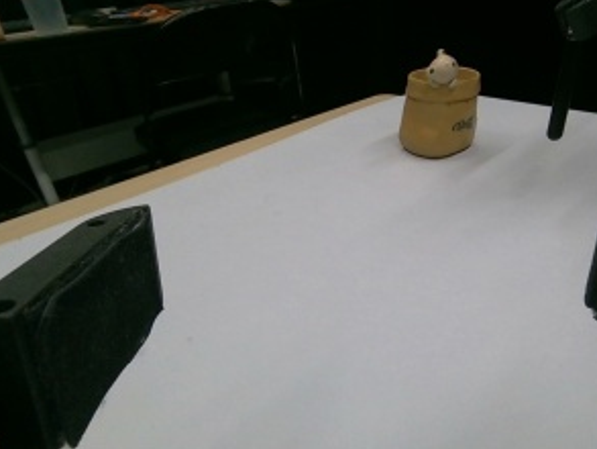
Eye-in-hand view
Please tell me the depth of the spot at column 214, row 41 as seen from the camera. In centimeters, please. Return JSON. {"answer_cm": 124.5}
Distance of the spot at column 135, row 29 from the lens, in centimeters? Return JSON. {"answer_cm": 117.3}
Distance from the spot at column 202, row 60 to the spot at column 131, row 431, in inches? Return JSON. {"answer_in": 46.9}
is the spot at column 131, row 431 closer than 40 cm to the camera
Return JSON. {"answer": true}
